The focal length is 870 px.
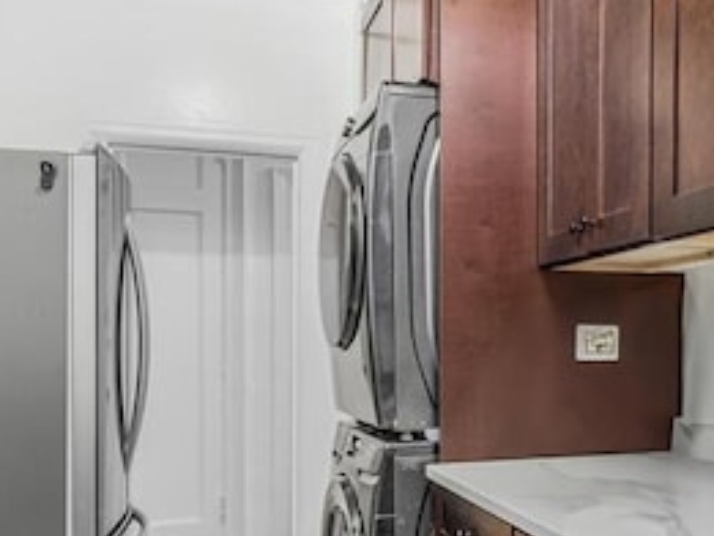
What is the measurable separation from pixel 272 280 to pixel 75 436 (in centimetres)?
224

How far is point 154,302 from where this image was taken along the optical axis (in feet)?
14.7

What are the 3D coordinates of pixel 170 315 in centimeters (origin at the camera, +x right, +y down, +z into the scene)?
(-90, 26, 447)

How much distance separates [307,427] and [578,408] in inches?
62.5

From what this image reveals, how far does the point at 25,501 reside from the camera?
221cm

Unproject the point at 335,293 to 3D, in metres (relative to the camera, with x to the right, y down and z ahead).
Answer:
(-0.05, 0.08, 2.50)

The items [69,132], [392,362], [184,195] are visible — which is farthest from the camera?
[184,195]

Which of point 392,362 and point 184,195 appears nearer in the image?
point 392,362

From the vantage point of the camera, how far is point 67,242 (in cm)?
226

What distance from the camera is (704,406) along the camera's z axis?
83.4 inches

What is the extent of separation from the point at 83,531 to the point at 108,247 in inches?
28.3

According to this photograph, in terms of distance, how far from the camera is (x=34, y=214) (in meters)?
2.26

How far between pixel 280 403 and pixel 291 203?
963 mm

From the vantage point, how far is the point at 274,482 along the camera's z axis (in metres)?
4.39

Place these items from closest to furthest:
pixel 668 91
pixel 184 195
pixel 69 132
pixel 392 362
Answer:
pixel 668 91, pixel 392 362, pixel 69 132, pixel 184 195

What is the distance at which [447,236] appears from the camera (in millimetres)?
2160

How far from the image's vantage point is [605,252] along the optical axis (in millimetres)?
1859

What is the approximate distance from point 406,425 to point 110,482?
82 centimetres

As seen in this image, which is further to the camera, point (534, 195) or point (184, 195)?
point (184, 195)

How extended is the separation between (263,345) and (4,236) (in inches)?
88.3

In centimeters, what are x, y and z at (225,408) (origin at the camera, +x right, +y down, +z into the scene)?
(-65, 73, 449)

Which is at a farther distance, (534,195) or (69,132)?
(69,132)

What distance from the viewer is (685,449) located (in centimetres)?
215
